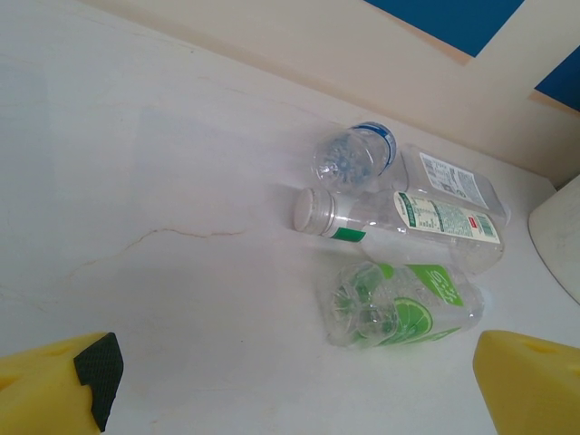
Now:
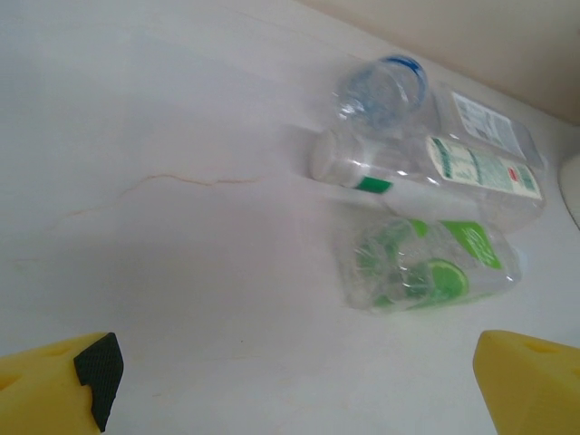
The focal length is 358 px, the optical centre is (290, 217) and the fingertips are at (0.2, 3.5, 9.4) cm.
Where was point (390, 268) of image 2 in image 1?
[361, 307]
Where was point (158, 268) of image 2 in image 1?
[158, 309]
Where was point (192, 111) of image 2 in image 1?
[190, 174]
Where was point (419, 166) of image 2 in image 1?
[387, 217]
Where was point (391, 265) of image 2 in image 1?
[362, 304]
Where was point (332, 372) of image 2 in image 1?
[312, 402]
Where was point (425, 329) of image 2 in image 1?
[400, 365]
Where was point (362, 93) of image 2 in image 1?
[337, 156]
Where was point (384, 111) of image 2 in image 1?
[356, 170]
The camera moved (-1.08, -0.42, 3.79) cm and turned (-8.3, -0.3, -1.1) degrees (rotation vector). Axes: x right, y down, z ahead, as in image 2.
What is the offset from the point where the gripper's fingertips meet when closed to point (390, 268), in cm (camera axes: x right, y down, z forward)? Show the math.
Same point in image 1: (361, 307)
Lens distortion: small
With the camera's turn undone = (361, 307) rotated by (8.3, 0.3, 1.1) degrees = (360, 255)
Disparity in x = 360 - 390 = -30 px
Pixels from centre = 360 - 290 = 70 px
Depth = (focal length · move right - pixels from centre · move ahead) / disparity = (358 · (-1.08) - 70 · 3.79) / (-30) = (-386.64 - 265.3) / (-30) = -651.94 / (-30) = 21.7 cm
Right of the camera = (x - centre x) · depth / focal length = (390 - 290) · 21.7 / 358 = 6.1 cm
Down from the camera = (y - centre y) · depth / focal length = (268 - 217) · 21.7 / 358 = 3.1 cm
Offset = (right, down, depth) - fingertips = (6.1, 3.1, 21.7) - (0.2, 3.5, 9.4) = (5.9, -0.4, 12.3) cm
Would the fingertips close on that exact spot? no
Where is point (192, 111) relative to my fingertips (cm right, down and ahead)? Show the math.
Same point in image 1: (190, 174)
Lens distortion: small
With the camera's turn undone = (190, 174) rotated by (8.3, 0.3, 1.1) degrees = (191, 118)
Disparity in y = 118 - 111 = 7 px, too small to triangulate
Depth by eye ≈ 26.8 cm
Right of the camera = (x - centre x) · depth / focal length = (192 - 290) · 26.8 / 358 = -7.3 cm
Down from the camera = (y - centre y) · depth / focal length = (111 - 217) · 26.8 / 358 = -7.9 cm
Offset = (right, down, depth) - fingertips = (-7.3, -7.9, 26.8) - (0.2, 3.5, 9.4) = (-7.5, -11.4, 17.4) cm
Would the fingertips close on that exact spot? no
